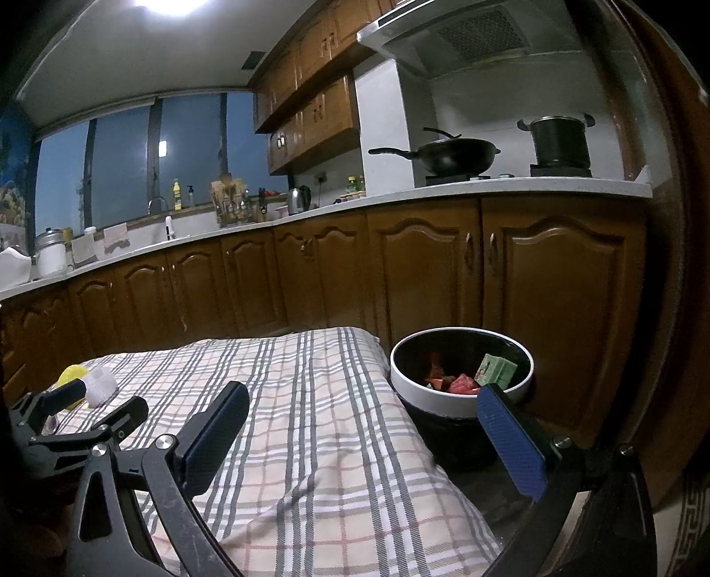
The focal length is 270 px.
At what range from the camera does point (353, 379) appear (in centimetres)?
35.4

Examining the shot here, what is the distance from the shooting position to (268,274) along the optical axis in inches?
63.55

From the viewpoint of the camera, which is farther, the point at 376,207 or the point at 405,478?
the point at 376,207

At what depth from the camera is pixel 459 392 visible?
370 mm

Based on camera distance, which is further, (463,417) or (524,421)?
(463,417)

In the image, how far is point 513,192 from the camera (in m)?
0.549

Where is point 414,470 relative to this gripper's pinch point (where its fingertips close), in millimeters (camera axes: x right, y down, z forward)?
(40, 99, 67)

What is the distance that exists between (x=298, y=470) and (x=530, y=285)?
2.101ft

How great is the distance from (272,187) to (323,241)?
1269 mm

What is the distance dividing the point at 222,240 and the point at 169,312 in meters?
0.512

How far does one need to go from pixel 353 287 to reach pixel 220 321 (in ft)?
2.900

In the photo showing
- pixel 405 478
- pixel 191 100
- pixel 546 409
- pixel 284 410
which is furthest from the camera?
pixel 191 100

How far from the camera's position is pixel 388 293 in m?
0.994

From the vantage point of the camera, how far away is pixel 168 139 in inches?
57.56

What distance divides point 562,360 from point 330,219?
99.7 centimetres

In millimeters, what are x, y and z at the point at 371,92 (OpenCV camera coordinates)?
(32, -1068, 1070)

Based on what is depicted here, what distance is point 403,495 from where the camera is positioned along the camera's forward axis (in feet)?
0.571

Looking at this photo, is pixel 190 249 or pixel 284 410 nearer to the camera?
pixel 284 410

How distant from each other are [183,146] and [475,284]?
227.4cm

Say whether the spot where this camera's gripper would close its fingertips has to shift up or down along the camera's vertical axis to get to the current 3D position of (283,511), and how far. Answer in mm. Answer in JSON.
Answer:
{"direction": "down", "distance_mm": 129}

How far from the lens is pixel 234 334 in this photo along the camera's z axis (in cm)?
154.0

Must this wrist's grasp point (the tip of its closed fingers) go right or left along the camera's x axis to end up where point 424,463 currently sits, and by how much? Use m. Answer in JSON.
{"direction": "right", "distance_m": 0.050}

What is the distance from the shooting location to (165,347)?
1251 millimetres

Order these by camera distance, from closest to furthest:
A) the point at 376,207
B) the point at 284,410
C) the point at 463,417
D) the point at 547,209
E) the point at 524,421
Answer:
1. the point at 524,421
2. the point at 463,417
3. the point at 284,410
4. the point at 547,209
5. the point at 376,207

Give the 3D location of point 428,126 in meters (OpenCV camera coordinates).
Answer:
(0.306, -0.865, 1.096)

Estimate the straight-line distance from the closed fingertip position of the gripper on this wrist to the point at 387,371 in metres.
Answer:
0.267

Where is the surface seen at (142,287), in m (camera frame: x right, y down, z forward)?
(-1.196, -0.098, 1.130)
